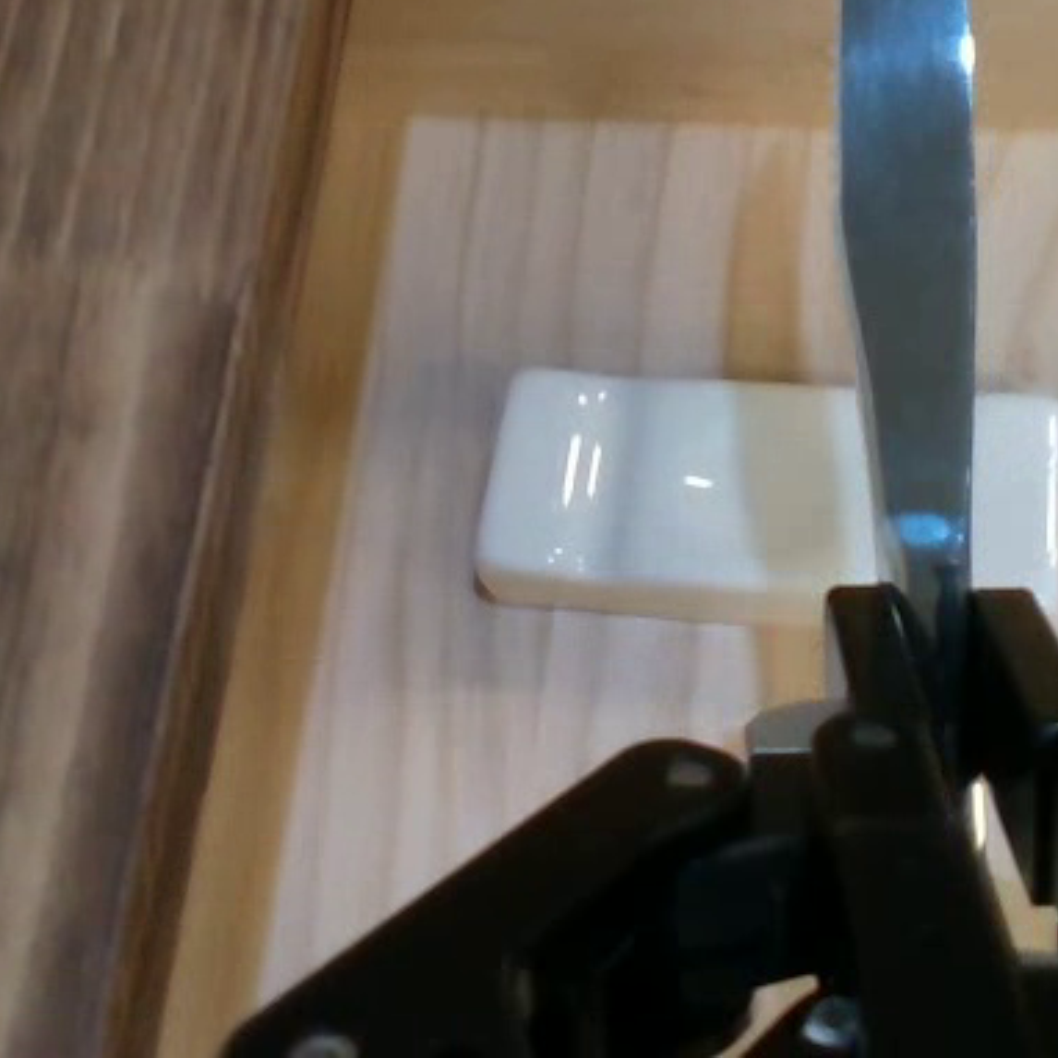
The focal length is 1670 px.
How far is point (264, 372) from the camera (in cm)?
23.1
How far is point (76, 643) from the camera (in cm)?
21.4
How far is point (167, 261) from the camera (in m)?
0.23
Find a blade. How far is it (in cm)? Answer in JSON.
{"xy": [907, 40], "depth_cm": 17.0}
